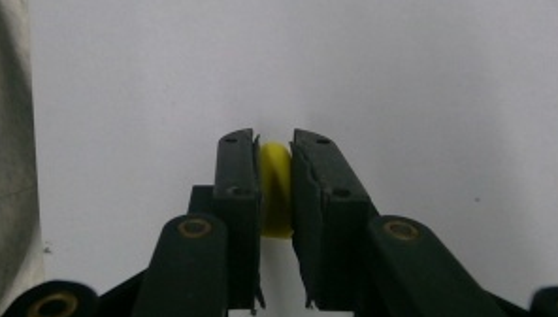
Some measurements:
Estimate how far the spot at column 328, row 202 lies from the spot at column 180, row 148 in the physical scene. 6.6 centimeters
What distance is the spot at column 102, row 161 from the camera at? 12.4 centimeters
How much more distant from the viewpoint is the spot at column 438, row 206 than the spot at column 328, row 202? 5.6 centimeters
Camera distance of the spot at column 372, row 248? 7.0 centimeters
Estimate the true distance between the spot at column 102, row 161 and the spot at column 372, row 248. 9.0 centimeters
